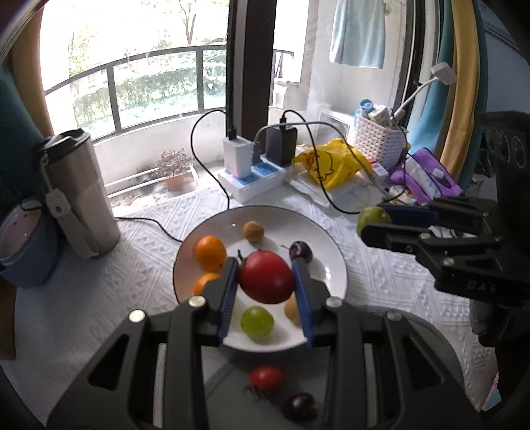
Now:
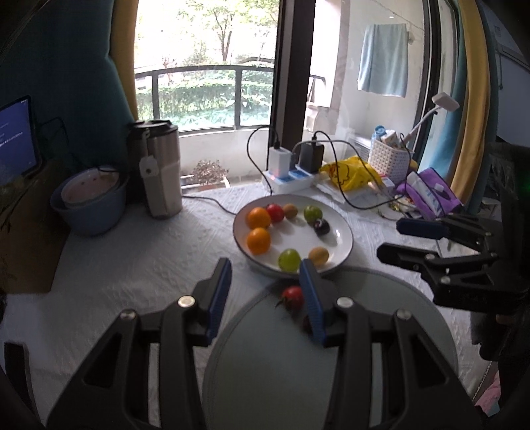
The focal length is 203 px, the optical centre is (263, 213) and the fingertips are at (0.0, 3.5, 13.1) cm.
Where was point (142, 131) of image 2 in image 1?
[40, 157]
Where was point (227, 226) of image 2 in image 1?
[172, 261]
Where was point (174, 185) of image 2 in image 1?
[102, 210]
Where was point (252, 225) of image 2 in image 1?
[201, 262]
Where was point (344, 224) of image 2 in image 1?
[330, 244]
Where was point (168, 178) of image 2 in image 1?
[90, 205]
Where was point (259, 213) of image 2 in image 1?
[209, 244]
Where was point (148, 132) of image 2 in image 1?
[46, 157]
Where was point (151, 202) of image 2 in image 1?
[74, 244]
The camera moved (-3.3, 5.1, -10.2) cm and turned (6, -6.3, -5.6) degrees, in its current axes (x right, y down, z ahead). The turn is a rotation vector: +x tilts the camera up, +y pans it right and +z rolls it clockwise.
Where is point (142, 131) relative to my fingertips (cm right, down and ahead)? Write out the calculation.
Same point in image 1: (40, 157)
Lens distortion: too large to triangulate
Depth ≈ 23.2 cm
Right of the camera ≈ -16.9 cm
Down from the camera ≈ -11.5 cm
Offset = (right, down, depth) - fingertips = (-16.9, -11.5, 23.2) - (0.0, 3.5, 13.1) = (-16.9, -15.0, 10.1) cm
Between the fingers? no
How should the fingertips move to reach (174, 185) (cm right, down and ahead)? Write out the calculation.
Same point in image 1: (102, 210)
Lens distortion: too large to triangulate
Depth ≈ 31.4 cm
Right of the camera ≈ -14.8 cm
Down from the camera ≈ -4.7 cm
Offset = (right, down, depth) - fingertips = (-14.8, -4.7, 31.4) - (0.0, 3.5, 13.1) = (-14.8, -8.2, 18.3) cm
Between the fingers? no
